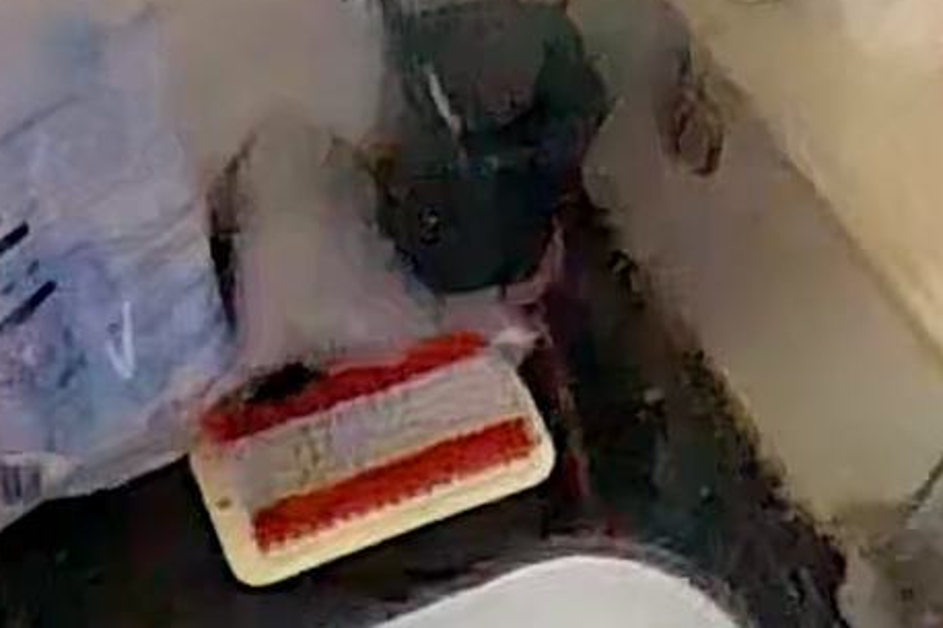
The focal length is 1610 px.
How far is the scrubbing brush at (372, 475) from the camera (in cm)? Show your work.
Opposite edges: (204, 510), (528, 388)
True span across the line of sight: about 13.3 cm
Apparent span = sqrt((528 - 204)^2 + (510 - 388)^2) = 346 px
Distance from the camera = focal length * true span / apparent span = 1610 * 13.3 / 346 = 61.9 cm
